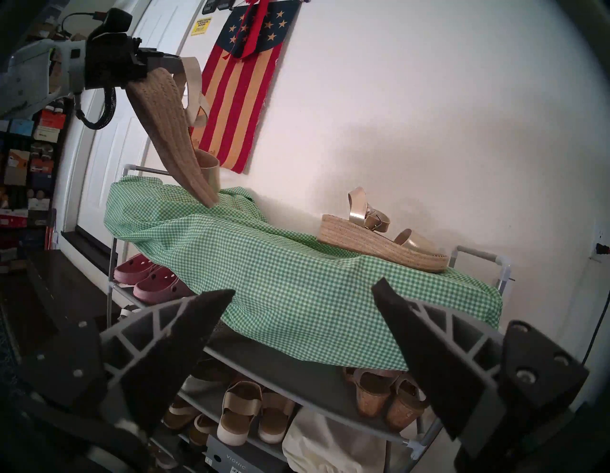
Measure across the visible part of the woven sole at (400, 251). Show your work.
Actual span ~ 24.6 cm
Edge pixels: (320, 227), (446, 265)
Span in the image = sqrt((446 - 320)**2 + (265 - 227)**2) = 132 px
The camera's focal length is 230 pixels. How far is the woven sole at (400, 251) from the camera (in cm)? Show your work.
Depth = focal length * actual span / span in the image = 230 * 24.6 / 132 = 42.9 cm
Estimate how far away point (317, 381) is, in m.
0.47
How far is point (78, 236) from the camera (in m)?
1.35
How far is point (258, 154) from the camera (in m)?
0.78
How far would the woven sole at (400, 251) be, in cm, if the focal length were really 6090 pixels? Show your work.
Depth = focal length * actual span / span in the image = 6090 * 24.6 / 132 = 1135.0 cm
